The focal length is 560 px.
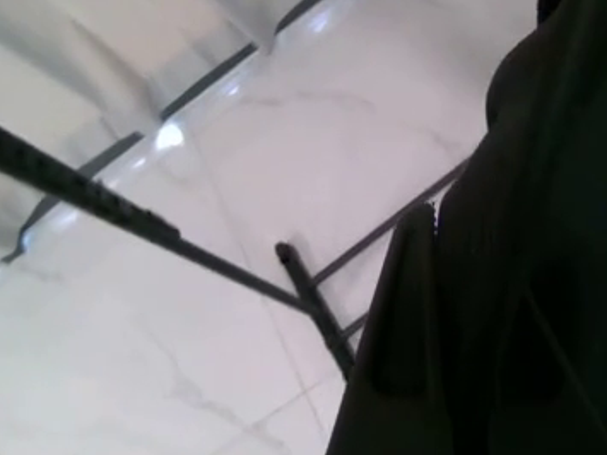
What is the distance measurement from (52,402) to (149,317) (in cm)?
32.2

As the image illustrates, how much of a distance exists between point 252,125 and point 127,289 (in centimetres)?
52.4

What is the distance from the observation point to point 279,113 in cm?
146.4

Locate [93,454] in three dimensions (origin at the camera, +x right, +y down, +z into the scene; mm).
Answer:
(-469, 517, 1332)

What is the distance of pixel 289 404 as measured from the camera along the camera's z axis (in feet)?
3.75

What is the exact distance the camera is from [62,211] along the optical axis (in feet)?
5.54

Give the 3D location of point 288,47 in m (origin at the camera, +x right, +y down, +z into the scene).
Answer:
(-0.033, -0.491, 1.540)

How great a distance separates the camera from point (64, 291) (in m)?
1.58

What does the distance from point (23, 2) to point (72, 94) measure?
0.776 ft

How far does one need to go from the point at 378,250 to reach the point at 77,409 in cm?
82.5

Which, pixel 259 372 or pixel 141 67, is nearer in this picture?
pixel 259 372

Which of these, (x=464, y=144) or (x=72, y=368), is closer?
(x=464, y=144)

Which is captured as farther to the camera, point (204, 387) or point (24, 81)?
point (24, 81)

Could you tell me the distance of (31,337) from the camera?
156.7cm

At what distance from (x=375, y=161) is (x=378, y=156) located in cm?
1.4

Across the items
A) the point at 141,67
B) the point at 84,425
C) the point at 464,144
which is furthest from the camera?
the point at 141,67

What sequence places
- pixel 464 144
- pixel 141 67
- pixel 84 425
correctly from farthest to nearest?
pixel 141 67 → pixel 84 425 → pixel 464 144

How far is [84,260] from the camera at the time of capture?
1.58 meters

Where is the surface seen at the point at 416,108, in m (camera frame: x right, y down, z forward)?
(0.267, -0.276, 1.269)

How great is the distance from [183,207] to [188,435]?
57.0cm

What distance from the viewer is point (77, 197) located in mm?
680

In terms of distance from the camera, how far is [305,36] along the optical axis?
1526mm

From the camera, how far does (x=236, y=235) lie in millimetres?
1383
